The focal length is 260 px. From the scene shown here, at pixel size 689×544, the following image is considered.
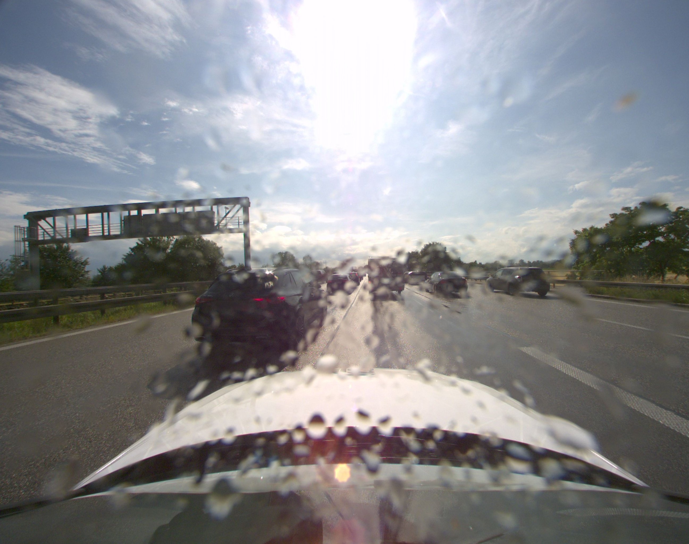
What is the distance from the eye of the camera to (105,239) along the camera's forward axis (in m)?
23.0

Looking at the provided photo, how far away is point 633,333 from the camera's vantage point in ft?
18.8

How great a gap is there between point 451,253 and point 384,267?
58.5m

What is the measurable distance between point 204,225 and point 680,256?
131 feet

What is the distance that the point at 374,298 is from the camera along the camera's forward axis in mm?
15594

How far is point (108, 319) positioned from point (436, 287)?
1488 cm

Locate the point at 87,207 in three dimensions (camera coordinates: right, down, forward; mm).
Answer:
(-23279, -5494, 22875)

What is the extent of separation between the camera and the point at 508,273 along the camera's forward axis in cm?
1503

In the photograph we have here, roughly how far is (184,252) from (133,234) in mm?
25935

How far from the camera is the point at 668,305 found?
990 cm

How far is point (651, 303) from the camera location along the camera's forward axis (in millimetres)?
10413

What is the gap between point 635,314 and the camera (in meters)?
8.05

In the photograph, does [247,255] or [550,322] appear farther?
[247,255]

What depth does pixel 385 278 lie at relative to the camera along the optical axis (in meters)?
14.8

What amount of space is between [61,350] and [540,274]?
1798 cm

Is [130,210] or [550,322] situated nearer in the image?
[550,322]

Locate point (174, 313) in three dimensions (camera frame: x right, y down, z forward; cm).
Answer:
(-710, 171, 1046)

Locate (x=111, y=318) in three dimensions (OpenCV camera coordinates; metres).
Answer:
(-8.01, 1.61, 8.68)

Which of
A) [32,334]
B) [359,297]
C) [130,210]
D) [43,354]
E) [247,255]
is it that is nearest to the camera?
[43,354]

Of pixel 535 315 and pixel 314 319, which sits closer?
pixel 314 319

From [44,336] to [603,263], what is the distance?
30.6 meters

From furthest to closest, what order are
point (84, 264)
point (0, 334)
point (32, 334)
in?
point (84, 264), point (32, 334), point (0, 334)

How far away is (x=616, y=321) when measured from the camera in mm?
6956
